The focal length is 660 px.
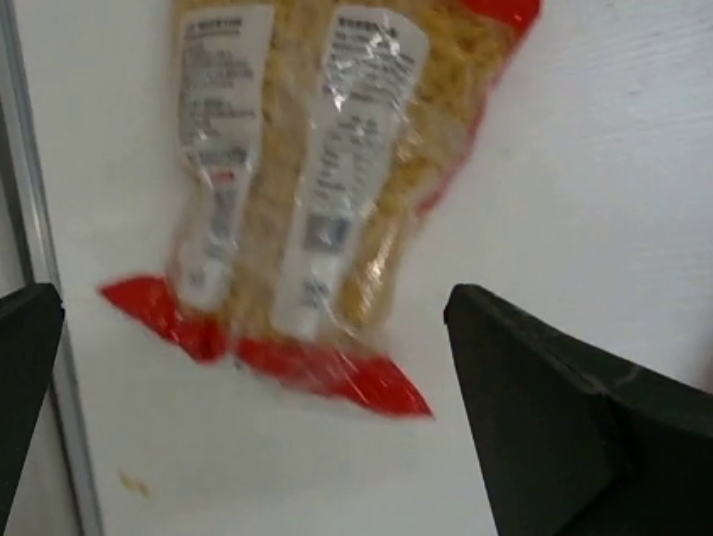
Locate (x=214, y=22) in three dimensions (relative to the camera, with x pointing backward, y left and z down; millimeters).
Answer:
(-289, 64, -111)

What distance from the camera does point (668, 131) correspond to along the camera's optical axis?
31.0 centimetres

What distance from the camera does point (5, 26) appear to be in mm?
374

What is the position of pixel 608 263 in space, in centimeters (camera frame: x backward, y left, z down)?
(-31.9, -11.6, -0.2)

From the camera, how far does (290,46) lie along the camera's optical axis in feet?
0.91

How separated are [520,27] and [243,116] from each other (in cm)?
13.1

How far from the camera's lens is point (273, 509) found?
0.35 metres

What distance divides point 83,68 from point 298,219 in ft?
0.56

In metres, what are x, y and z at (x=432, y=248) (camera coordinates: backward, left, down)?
(-0.329, -0.037, -0.010)

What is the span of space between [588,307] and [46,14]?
32.5 cm

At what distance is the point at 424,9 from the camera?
283 millimetres

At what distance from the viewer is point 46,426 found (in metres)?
0.41

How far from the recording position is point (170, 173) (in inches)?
13.60

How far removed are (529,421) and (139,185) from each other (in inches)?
11.36

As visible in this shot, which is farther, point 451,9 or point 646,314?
point 646,314

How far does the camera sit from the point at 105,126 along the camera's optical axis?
1.143ft

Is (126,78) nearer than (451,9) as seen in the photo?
No

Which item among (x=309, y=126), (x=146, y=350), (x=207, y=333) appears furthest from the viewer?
(x=146, y=350)

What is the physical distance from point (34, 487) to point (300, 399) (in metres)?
0.19

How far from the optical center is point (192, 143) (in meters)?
0.29

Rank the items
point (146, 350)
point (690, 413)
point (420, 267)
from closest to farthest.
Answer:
point (690, 413) → point (420, 267) → point (146, 350)

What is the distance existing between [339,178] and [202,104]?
0.07 meters
